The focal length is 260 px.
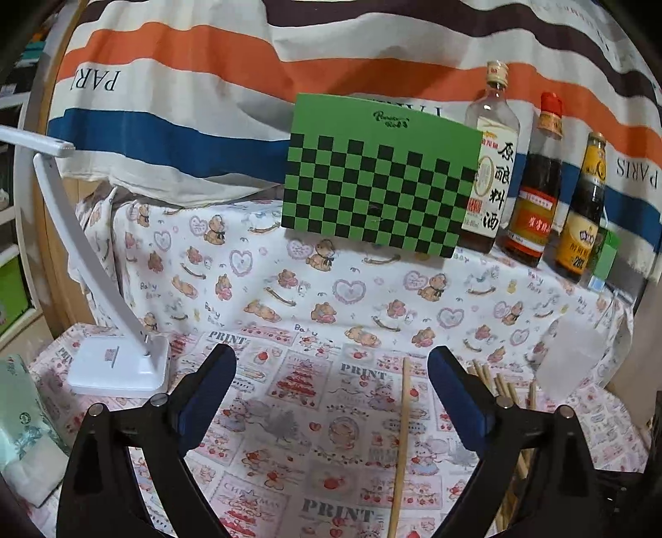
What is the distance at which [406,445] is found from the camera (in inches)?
7.43

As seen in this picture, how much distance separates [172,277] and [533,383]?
55.8 cm

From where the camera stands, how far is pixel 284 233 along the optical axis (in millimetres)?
265

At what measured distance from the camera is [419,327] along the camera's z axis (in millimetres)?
300

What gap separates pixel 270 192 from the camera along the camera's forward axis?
1.068ft

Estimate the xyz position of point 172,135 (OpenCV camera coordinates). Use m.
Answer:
(-0.196, -0.175, 0.237)

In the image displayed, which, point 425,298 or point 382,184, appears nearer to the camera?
point 382,184

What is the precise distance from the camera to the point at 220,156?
266 millimetres

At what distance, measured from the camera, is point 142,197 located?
10.89 inches

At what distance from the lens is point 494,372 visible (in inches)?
11.34

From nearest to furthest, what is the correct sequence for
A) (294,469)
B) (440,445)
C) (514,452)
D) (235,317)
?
(514,452) < (294,469) < (440,445) < (235,317)

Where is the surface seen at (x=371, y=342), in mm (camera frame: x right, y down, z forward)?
(54, 86, 319)

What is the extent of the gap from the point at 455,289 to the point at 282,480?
26.3cm

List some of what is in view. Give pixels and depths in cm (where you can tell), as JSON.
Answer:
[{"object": "tissue pack", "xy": [21, 422]}, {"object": "green checkered board", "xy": [377, 178], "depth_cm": 21.0}, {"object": "cup", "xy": [571, 360]}, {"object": "white desk lamp", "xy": [120, 360], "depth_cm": 19.1}, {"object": "green carton", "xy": [604, 257]}, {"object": "single chopstick", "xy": [404, 439], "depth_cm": 19.5}]

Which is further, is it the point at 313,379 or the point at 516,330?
the point at 516,330

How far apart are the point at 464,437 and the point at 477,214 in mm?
265

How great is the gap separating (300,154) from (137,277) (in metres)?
0.298

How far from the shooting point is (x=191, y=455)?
5.75 inches
